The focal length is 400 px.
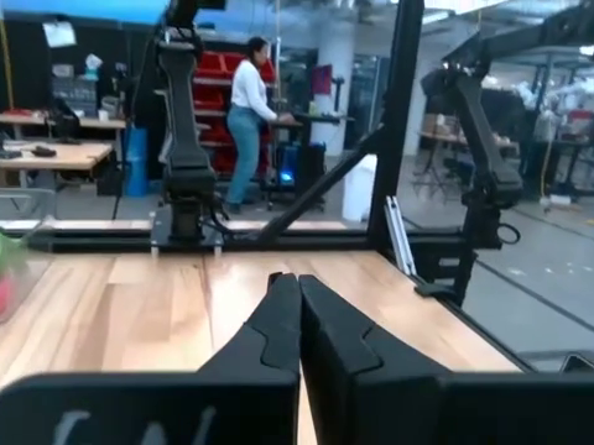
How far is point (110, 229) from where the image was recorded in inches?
28.02

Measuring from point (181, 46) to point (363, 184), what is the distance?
3.359 meters

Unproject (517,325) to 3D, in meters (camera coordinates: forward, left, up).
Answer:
(2.341, -1.233, -0.582)

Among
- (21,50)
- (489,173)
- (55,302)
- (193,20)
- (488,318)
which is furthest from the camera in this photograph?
(21,50)

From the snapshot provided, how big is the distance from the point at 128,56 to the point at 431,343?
16.665ft

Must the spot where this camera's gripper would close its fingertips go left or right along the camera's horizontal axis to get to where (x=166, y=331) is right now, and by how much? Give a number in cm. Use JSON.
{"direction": "left", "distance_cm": 15.3}

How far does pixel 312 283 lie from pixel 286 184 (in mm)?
4469

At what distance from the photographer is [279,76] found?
458.7 centimetres

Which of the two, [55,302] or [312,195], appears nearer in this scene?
[55,302]

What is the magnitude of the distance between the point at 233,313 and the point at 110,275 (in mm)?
212

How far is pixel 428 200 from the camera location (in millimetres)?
4534

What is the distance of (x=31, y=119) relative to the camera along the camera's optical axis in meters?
3.371

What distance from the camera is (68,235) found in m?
0.677

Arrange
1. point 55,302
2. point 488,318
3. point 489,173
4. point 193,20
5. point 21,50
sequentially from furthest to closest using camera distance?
point 21,50, point 488,318, point 489,173, point 193,20, point 55,302

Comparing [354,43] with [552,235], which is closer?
[552,235]

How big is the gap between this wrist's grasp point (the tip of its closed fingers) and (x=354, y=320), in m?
0.033

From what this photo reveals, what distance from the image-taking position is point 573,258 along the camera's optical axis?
3.618 meters

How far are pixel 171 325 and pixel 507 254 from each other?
11.977ft

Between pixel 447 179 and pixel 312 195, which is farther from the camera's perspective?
pixel 447 179

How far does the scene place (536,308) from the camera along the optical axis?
2.594 meters

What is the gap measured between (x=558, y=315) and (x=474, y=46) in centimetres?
224.1

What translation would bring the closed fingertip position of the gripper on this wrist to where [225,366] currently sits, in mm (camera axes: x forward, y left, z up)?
(-50, 11, -2)

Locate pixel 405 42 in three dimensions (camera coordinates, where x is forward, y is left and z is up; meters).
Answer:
(0.686, -0.179, 0.300)

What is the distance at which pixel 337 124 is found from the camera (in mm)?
4267

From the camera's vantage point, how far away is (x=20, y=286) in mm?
485

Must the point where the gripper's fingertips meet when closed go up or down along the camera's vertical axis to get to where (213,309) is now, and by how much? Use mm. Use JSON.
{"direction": "down", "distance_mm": 94}

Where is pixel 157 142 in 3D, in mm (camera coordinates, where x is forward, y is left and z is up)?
(4281, 1530, 874)
